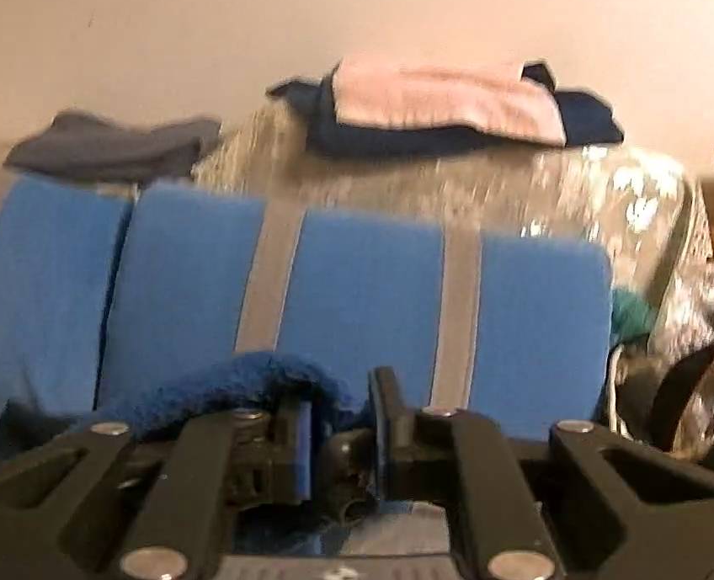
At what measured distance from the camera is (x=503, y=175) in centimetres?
77.7

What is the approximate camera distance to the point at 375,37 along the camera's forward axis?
925 mm

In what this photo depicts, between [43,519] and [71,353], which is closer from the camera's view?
[43,519]

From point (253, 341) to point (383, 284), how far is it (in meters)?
0.15

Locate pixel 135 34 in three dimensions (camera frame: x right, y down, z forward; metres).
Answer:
(-0.365, -0.417, 0.926)

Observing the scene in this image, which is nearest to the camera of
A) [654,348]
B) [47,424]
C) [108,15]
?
[47,424]

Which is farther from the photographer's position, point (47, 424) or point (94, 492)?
point (47, 424)

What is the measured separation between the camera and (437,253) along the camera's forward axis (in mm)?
689

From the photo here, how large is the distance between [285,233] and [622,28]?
674 mm

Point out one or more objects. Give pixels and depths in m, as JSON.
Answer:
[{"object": "striped pillows", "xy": [364, 305], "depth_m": 0.667}]

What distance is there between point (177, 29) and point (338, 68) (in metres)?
0.29

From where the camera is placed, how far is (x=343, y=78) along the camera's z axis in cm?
75.3

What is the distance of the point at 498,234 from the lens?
717 millimetres

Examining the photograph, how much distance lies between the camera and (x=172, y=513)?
0.221ft

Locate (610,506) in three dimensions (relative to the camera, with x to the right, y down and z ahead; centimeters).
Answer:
(3.0, 2.6, 6.8)

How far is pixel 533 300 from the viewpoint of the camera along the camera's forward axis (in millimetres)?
675

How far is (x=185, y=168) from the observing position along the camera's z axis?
0.78 meters

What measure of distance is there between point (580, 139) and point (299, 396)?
0.74 metres
